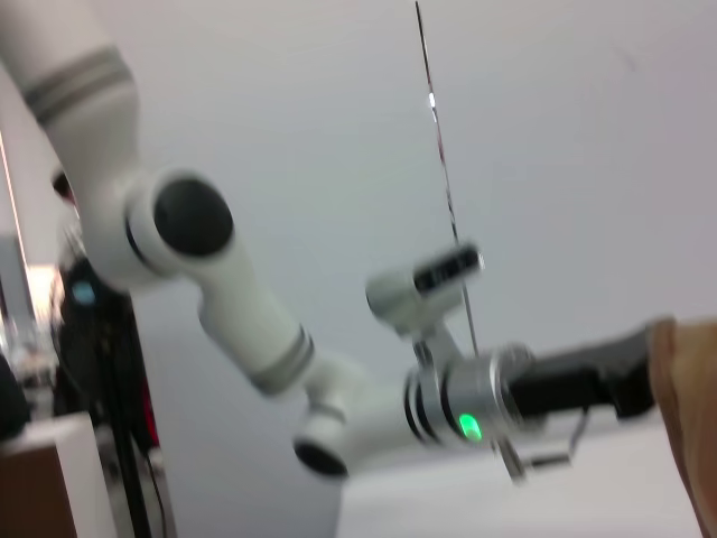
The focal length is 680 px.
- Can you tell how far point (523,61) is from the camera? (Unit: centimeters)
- 82.8 cm
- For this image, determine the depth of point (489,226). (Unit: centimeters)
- 84.0 cm
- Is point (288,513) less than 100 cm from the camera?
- yes
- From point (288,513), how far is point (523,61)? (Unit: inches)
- 24.7 in
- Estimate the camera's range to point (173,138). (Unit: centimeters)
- 85.2 cm
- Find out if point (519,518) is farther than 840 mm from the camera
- no
